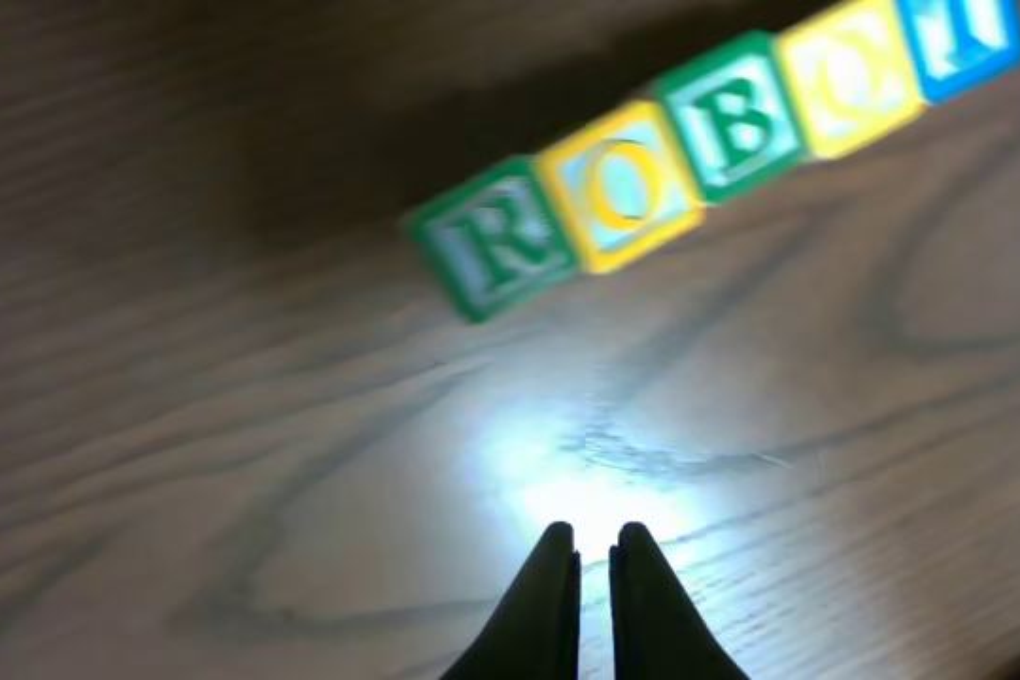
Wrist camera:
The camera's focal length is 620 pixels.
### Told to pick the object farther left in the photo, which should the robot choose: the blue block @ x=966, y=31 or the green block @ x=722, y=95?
the green block

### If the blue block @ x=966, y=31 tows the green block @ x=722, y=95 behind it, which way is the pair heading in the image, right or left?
right

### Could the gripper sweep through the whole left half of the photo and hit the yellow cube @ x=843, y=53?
no

